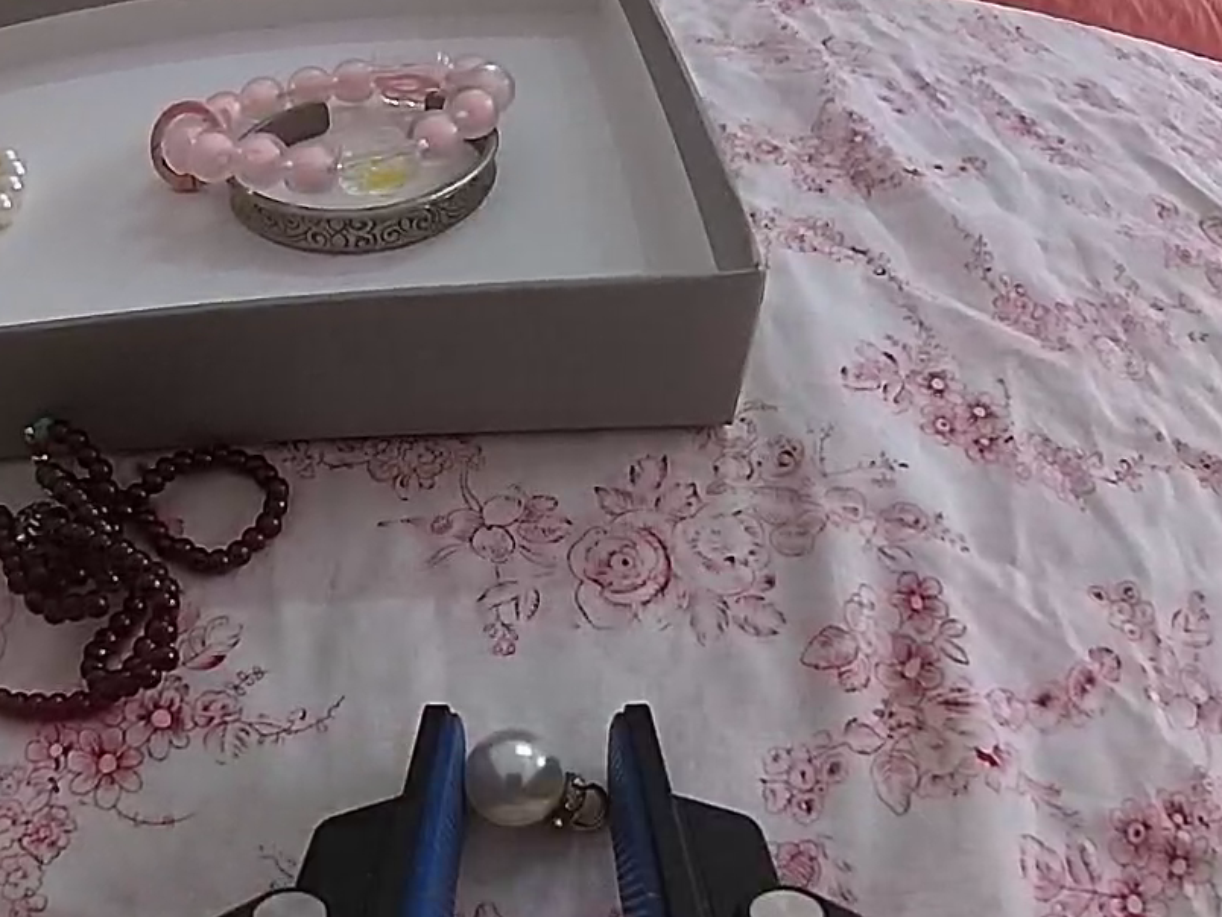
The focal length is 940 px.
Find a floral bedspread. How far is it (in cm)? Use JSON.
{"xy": [1151, 575], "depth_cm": 15.0}
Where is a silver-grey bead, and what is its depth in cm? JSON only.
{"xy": [509, 774], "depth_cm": 11.8}
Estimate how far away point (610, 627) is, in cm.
14.4
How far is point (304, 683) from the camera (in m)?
0.137
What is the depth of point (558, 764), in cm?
12.2
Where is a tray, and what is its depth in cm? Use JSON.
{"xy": [602, 286], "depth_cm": 14.2}
